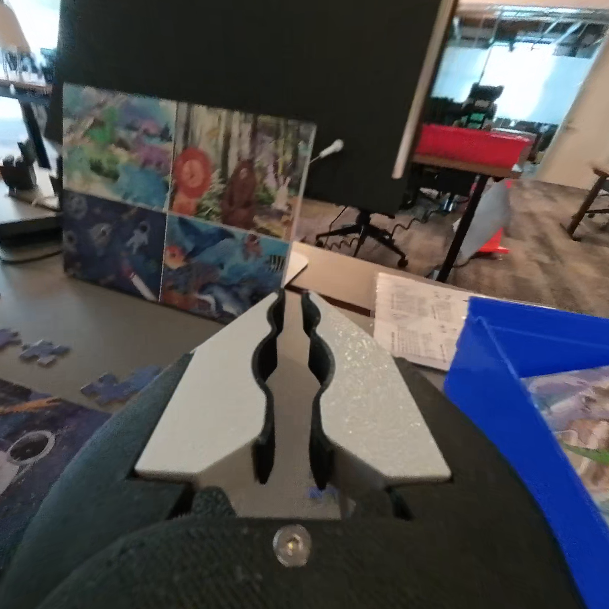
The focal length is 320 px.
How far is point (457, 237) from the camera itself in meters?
1.826

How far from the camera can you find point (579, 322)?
297 millimetres

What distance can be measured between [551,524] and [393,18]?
413mm

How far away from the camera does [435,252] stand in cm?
264.5

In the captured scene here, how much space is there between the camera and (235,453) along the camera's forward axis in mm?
65

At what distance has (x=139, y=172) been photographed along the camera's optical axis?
1.220ft

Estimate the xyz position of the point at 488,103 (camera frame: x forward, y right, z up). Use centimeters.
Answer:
(192.1, 103.0, 111.8)

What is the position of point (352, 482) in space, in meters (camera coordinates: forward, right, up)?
(0.068, 0.010, -0.039)

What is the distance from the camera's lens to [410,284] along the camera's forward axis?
0.532m

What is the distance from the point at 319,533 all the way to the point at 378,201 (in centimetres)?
34.0

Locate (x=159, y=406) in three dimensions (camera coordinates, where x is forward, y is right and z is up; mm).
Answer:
(76, -35, -25)

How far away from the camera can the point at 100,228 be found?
15.68 inches

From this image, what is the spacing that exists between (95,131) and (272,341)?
0.412 metres

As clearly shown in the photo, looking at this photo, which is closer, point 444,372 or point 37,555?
point 37,555

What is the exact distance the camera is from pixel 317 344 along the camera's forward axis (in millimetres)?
104

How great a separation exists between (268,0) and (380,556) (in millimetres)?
456

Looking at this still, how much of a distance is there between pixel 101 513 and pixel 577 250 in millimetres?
4115

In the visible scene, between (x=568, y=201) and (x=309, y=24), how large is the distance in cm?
625.5

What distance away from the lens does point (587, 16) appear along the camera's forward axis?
16.936 feet
